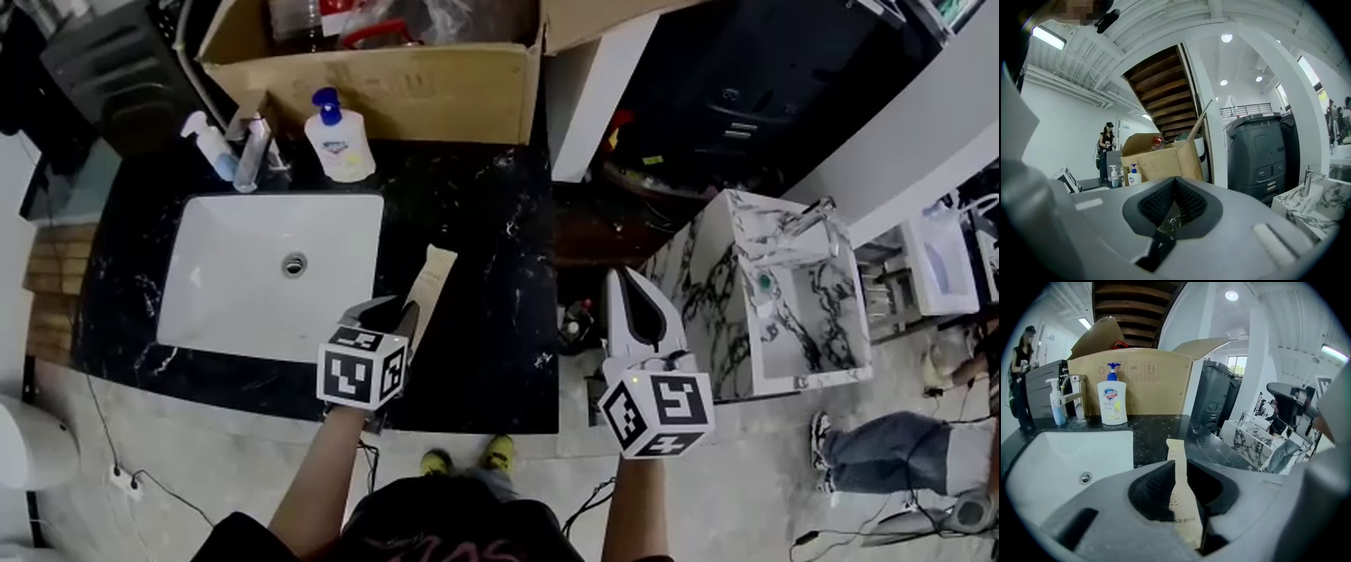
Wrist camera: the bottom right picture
Taking 20 centimeters as the threshold, is pixel <1128, 390> beyond it from the camera? Return a boolean. Answer: true
How much farther from the camera is pixel <1230, 355> than pixel <1205, 428>? A rough figure will do. Tell me briefly. Answer: 424 centimeters behind.
Pixel <1143, 401> or pixel <1150, 430>, which one's closer? Tell me briefly. Answer: Should be pixel <1150, 430>.
Based on this photo, what's the distance between pixel <1113, 390> and pixel <1128, 390>? A rough figure will do. Tell me briefly. Answer: roughly 8 centimeters
How far is pixel <1205, 428> to pixel <1207, 350>? A rough figure will do. Tell me briefly. Answer: Around 37 centimeters.
Estimate the distance between the camera and pixel <1113, 390>. A rough figure will do. Tell me briefly. Answer: 20 centimeters.
Need depth of pixel <1207, 350> from the camera. A rough figure will do. Tell me briefly. Answer: Somewhere near 30 centimeters.
